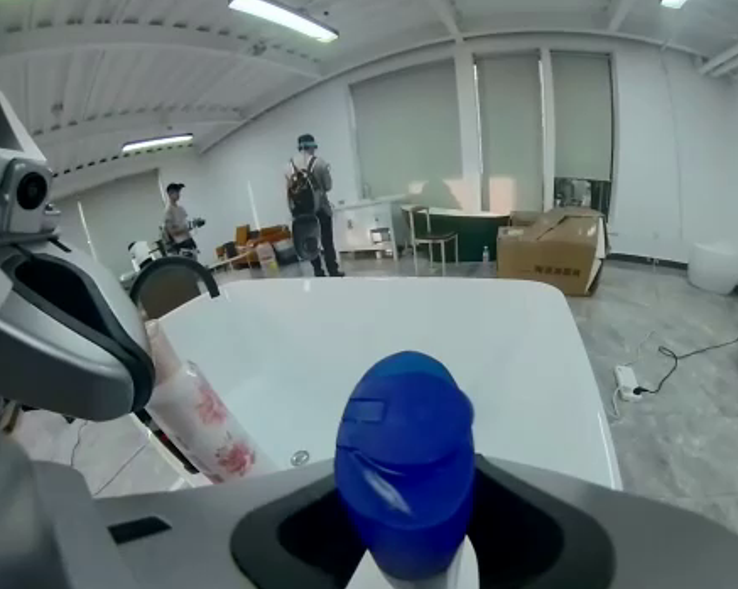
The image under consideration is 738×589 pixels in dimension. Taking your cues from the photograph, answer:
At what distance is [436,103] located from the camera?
3.002 metres

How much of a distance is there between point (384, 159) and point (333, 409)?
3.675 m

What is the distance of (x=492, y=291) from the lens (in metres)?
0.696

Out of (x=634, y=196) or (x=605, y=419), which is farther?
(x=634, y=196)

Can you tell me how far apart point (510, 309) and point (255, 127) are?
225.10 inches

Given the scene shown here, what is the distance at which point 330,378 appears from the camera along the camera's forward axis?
41.07 inches

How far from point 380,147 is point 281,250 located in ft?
7.751

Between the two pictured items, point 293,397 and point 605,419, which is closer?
point 605,419

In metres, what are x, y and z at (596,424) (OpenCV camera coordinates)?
(0.275, 0.156, 0.209)

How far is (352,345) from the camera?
3.174 feet

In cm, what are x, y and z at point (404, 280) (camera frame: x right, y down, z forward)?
(11.6, -4.6, 85.1)

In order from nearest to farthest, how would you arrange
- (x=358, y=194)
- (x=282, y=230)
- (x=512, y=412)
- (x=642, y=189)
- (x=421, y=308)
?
(x=512, y=412) → (x=421, y=308) → (x=642, y=189) → (x=358, y=194) → (x=282, y=230)

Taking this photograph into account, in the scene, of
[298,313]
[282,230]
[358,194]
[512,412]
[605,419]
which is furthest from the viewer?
[282,230]

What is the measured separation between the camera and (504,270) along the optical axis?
6.174 ft

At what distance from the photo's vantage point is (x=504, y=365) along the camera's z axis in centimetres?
65.3

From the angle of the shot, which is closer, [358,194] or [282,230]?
[358,194]

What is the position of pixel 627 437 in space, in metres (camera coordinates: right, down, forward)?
(0.949, 0.524, 0.554)

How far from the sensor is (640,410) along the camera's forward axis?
0.619m

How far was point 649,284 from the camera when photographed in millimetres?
1591

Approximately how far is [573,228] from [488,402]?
5.380 ft

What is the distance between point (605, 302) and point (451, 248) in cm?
174.4

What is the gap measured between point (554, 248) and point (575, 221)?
0.851ft

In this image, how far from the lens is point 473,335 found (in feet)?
2.421
